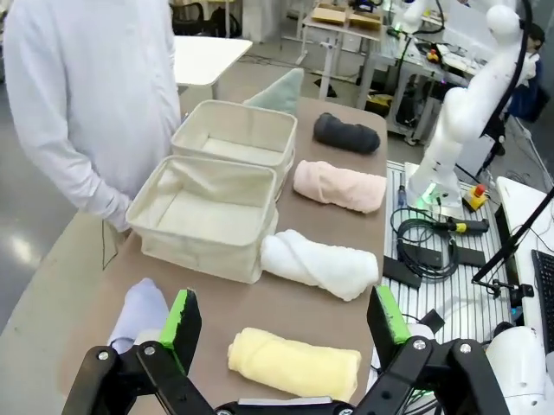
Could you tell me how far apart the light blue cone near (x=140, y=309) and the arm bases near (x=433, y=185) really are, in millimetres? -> My estimate is 945 millimetres.
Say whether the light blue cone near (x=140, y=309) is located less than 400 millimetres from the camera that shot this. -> No
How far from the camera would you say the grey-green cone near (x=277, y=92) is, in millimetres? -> The depth is 940 millimetres.
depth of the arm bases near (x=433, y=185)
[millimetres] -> That's 975 millimetres.
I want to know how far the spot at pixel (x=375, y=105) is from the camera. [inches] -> The spot at pixel (x=375, y=105) sits about 99.7 inches away.
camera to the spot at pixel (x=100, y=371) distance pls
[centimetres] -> Somewhere near 8.0 centimetres.
